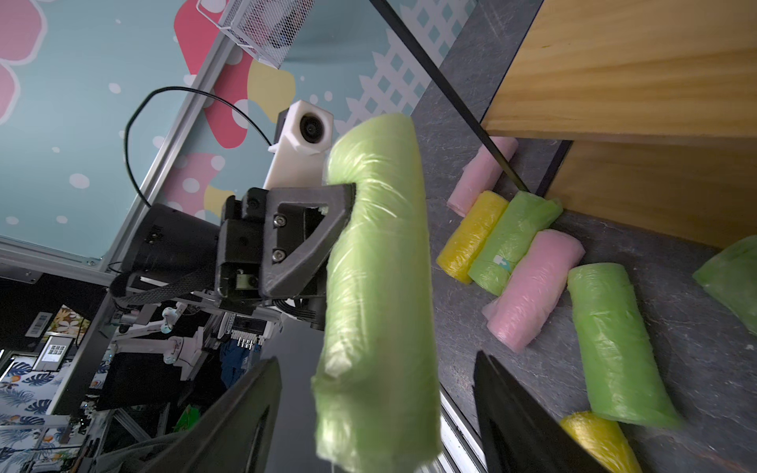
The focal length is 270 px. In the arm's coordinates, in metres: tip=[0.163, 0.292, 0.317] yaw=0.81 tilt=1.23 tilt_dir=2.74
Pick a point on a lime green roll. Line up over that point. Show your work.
Lime green roll: at (377, 286)
Where the gripper would land: (374, 379)
Offset right in the picture ≈ 0.013 m
Offset up in the picture ≈ 0.025 m
Picture right, in the arm's axes = (cos(yaw), sin(yaw)) = (cos(0.81), sin(0.81)) = (0.689, 0.724)
Picture up, in the arm's axes = (-sin(yaw), cos(yaw)) = (-0.724, 0.689)
Move = offset right * picture right + offset up * picture up = 0.013 * (0.689, 0.724) + 0.025 * (-0.724, 0.689) = (-0.009, 0.027) m
New position = tip + move = (0.163, 0.292) + (-0.009, 0.027) = (0.154, 0.319) m
Length of the move = sqrt((-0.009)^2 + 0.027^2) = 0.028 m
Already lined up (within 0.02 m)? 0.028 >= 0.02, so no
